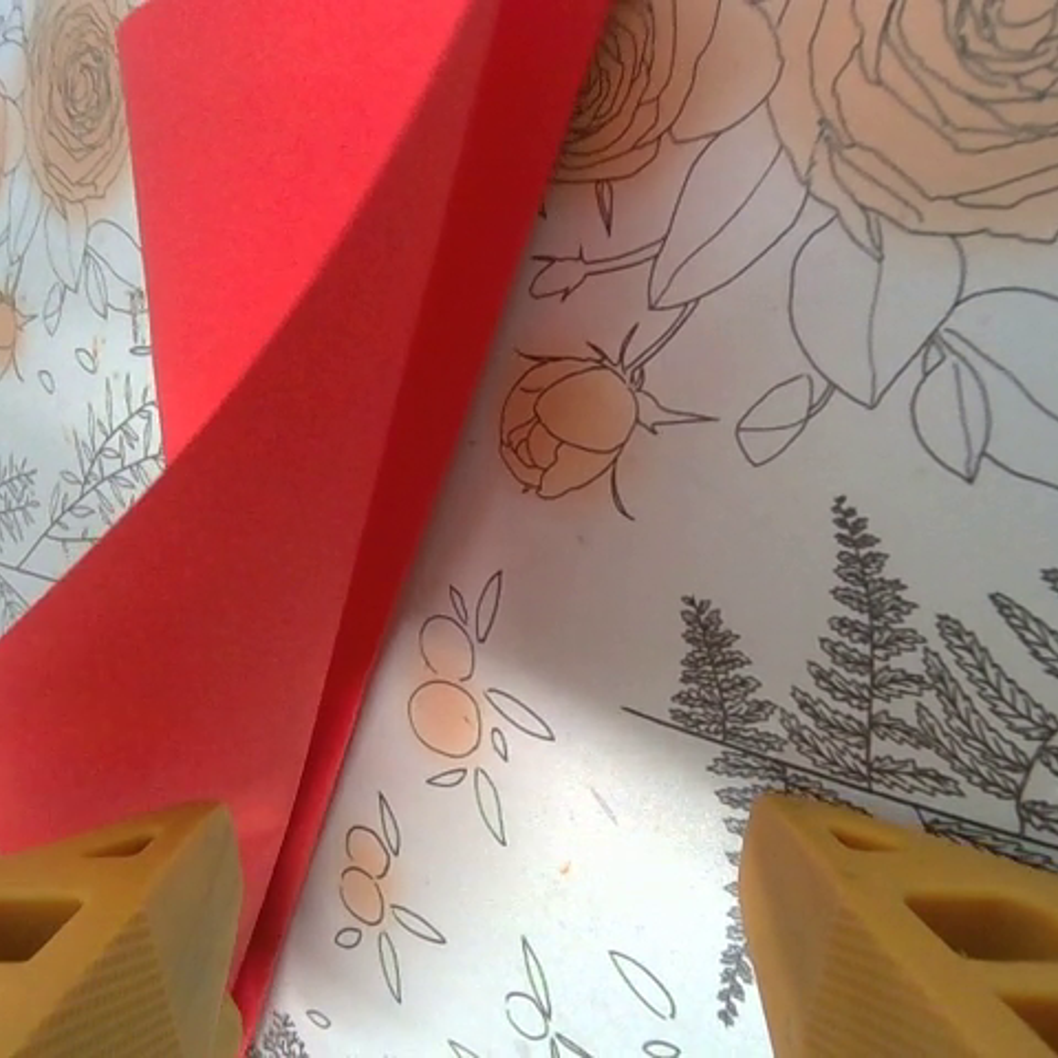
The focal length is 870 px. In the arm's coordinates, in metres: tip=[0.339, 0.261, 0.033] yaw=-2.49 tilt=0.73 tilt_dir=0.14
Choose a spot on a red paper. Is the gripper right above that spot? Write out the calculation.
Red paper: at (340, 159)
Spot straight below the gripper: (581, 788)
Error right in the image: about -0.033 m
Error up in the image: about 0.079 m
Image right, in the arm's axes = (cos(yaw), sin(yaw)) = (cos(-2.49), sin(-2.49)) = (-0.795, -0.606)
Image up, in the arm's axes = (-sin(yaw), cos(yaw)) = (0.606, -0.795)
Move = error right * image right + error up * image up = -0.033 * (-0.795, -0.606) + 0.079 * (0.606, -0.795) = (0.074, -0.043) m
Target = tip + move = (0.339, 0.261) + (0.074, -0.043) = (0.413, 0.218) m
Distance to move = sqrt(0.074^2 + (-0.043)^2) = 0.086 m
Lined up (within 0.02 m)? 0.086 >= 0.02, so no
